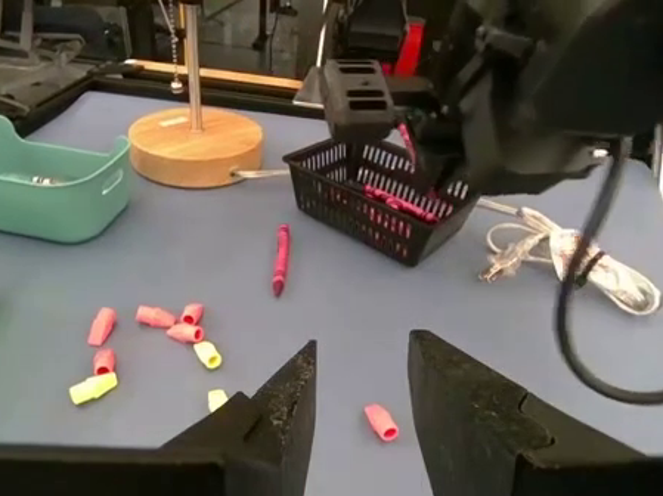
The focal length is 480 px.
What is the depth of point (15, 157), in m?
0.44
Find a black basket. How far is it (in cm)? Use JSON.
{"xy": [337, 157], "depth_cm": 47.4}
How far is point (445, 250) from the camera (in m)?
0.42
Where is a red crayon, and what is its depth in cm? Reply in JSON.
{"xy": [281, 266], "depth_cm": 37.3}
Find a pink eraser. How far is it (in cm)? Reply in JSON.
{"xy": [380, 418], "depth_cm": 27.0}
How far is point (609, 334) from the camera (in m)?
0.35
